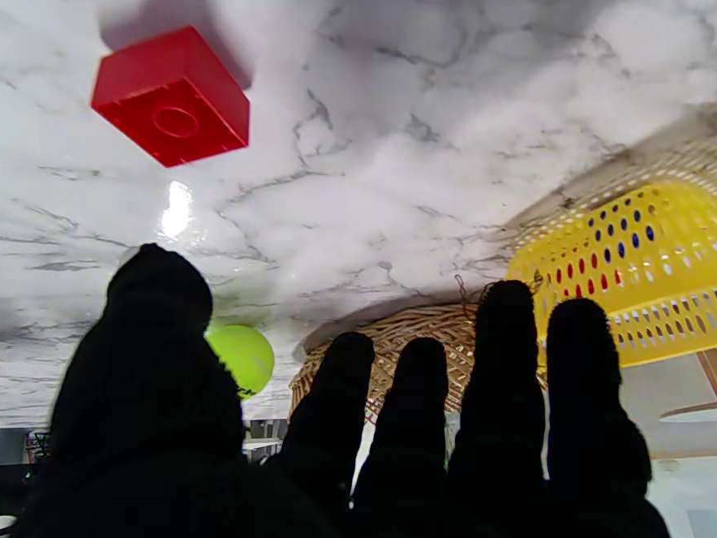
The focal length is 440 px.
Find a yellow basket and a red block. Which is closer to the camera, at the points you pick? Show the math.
Yellow basket: at (698, 286), depth ≈ 17.9 cm
Red block: at (168, 95), depth ≈ 12.9 cm
Comparison: 12.9 < 17.9
Closer to the camera: red block
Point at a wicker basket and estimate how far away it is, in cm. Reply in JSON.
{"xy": [442, 322], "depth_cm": 36.3}
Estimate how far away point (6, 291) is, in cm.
28.1
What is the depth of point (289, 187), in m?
0.206
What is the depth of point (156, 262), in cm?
8.8
